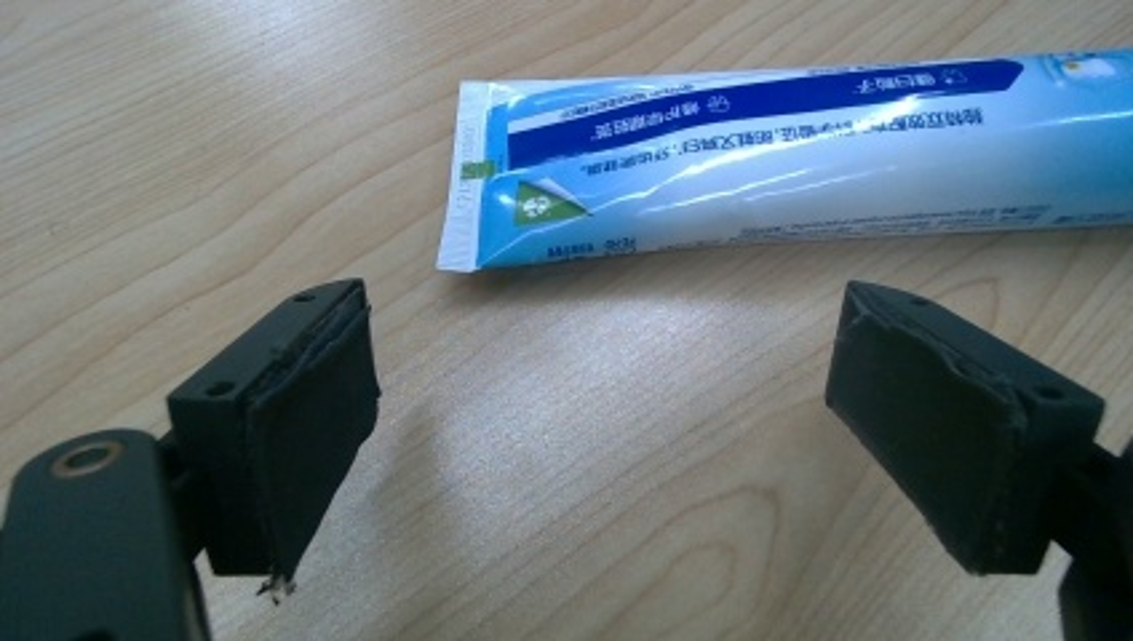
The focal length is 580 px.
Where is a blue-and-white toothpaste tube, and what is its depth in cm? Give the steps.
Pixel: (623, 166)
Edges: (781, 73), (789, 238)
Span in pixels = √((789 - 781)² + (238 - 73)²) = 165 px
Real span ≈ 3.6 cm
Distance from the camera = focal length · real span / span in pixels = 580 · 3.6 / 165 = 12.7 cm
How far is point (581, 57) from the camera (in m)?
0.169
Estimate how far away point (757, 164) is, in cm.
12.0
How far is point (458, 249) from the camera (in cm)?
12.7
